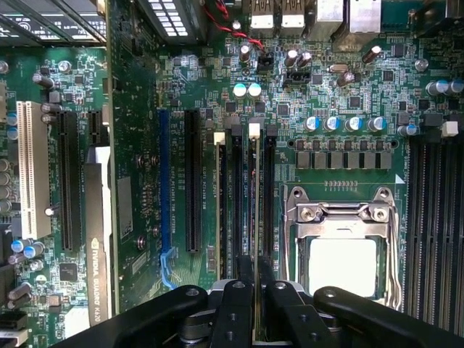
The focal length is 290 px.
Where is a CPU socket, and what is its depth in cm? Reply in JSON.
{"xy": [341, 246], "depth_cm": 18.1}
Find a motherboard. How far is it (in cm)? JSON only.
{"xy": [349, 101], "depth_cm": 18.2}
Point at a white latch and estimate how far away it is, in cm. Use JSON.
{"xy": [254, 130], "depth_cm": 16.5}
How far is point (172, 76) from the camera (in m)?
0.184
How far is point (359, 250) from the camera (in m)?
0.181
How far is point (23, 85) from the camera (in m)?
0.185
